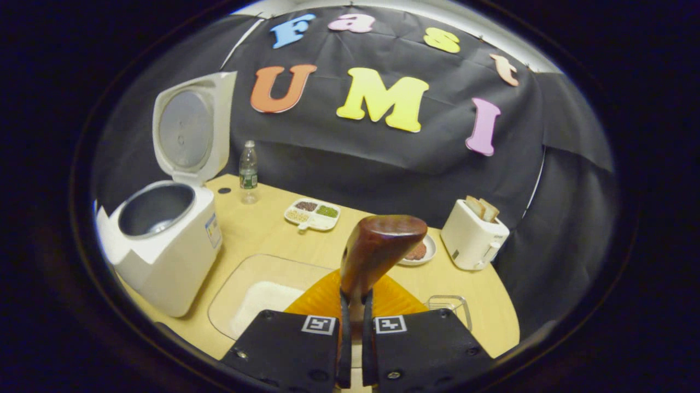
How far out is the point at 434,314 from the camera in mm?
61

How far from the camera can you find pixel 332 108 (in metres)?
0.629

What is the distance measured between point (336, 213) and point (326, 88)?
0.584m

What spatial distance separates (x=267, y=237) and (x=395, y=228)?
40.9 centimetres

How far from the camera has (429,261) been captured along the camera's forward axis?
16.44 inches

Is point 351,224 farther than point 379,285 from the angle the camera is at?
Yes

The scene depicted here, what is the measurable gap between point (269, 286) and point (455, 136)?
2.779 ft

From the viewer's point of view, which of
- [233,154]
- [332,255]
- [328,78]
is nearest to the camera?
[332,255]

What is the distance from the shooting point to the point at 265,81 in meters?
0.543

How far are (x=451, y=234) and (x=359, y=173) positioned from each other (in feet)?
1.456

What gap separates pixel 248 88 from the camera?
0.541 metres

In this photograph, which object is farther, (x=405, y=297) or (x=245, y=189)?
(x=245, y=189)

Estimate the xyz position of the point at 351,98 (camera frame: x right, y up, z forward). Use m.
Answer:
(0.000, 0.469, 0.610)

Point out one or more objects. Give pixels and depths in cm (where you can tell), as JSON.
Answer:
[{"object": "toaster", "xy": [473, 237], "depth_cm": 36.8}, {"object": "water bottle", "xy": [248, 172]}, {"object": "wooden spoon", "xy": [377, 245], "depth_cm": 7.0}, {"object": "light wooden table", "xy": [262, 232], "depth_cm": 41.2}, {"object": "open rice cooker", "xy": [164, 245]}, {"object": "small plate", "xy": [418, 252], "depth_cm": 42.2}]

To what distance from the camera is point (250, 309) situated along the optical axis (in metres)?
0.192

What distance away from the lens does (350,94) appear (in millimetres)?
603

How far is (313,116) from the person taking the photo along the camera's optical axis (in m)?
0.642

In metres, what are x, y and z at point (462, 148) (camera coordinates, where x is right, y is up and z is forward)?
(0.484, 0.250, 0.623)
